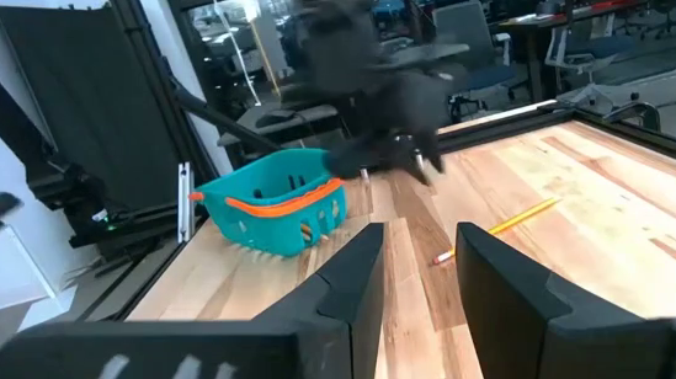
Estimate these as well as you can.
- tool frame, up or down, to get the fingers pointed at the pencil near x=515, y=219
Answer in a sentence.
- To aim directly at the pencil near x=515, y=219, the end effector must shift, in its own frame, down.
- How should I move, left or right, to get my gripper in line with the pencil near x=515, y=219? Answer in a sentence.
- With respect to the fingers, the pencil near x=515, y=219 is located on the right.
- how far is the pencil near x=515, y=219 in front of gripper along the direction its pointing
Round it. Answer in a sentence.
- Projected onto the approach axis, the distance from the fingertips to the pencil near x=515, y=219 comes to 33 centimetres.
